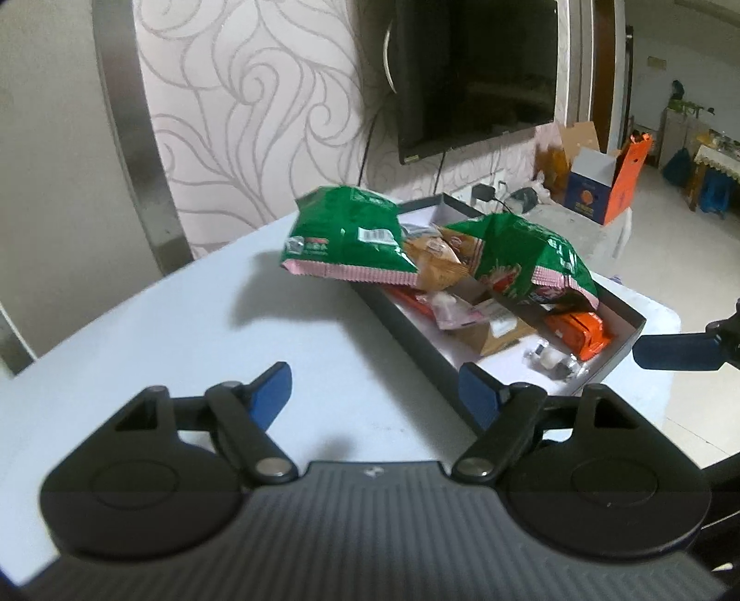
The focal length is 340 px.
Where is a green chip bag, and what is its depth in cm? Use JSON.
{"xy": [345, 234], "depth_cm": 25.9}
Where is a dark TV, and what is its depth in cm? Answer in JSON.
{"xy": [474, 71], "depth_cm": 69.8}
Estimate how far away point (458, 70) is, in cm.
65.8
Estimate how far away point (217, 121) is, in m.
0.46
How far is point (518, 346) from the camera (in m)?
0.26
